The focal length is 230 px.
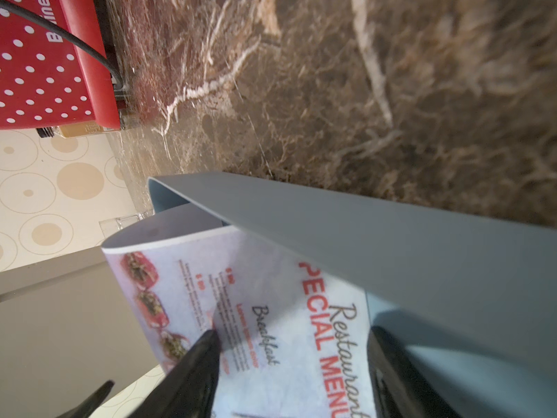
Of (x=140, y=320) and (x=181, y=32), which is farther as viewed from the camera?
(x=181, y=32)

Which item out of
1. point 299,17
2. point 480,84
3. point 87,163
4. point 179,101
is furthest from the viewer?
point 87,163

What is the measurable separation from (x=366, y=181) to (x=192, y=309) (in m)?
0.082

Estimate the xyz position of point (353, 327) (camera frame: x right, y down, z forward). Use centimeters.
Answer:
(3.0, 4.4, 9.1)

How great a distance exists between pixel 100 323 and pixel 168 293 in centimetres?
27.3

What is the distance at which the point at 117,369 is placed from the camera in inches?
11.17

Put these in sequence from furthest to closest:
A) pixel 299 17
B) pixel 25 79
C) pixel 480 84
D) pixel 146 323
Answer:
pixel 25 79, pixel 146 323, pixel 299 17, pixel 480 84

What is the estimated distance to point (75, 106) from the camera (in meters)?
0.311

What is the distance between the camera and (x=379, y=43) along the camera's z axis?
0.196 ft

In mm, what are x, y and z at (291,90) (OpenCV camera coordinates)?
(5, -42, 89)

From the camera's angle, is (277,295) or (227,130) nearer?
(277,295)

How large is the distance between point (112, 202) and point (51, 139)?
0.722 ft

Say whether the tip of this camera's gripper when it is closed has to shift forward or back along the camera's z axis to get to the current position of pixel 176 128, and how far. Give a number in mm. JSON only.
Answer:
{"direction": "forward", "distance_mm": 114}

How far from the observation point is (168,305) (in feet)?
0.325

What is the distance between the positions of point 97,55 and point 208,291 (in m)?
0.284

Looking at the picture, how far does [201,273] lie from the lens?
92mm

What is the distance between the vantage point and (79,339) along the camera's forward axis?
27.5 cm

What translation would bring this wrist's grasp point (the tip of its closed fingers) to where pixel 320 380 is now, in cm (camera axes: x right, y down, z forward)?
(1.1, 1.7, 0.2)

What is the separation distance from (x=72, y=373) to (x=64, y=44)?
12.75 inches

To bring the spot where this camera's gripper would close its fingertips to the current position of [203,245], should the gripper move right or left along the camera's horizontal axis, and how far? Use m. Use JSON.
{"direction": "left", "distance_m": 0.035}

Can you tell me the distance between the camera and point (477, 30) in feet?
0.146

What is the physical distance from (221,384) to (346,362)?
54mm

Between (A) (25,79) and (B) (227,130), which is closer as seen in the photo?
(B) (227,130)

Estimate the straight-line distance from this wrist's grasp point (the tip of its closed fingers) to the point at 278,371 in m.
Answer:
0.015

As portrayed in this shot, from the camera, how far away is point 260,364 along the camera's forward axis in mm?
98

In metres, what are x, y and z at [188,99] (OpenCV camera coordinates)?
(-0.063, -0.072, 0.168)

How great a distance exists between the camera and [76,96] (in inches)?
11.94
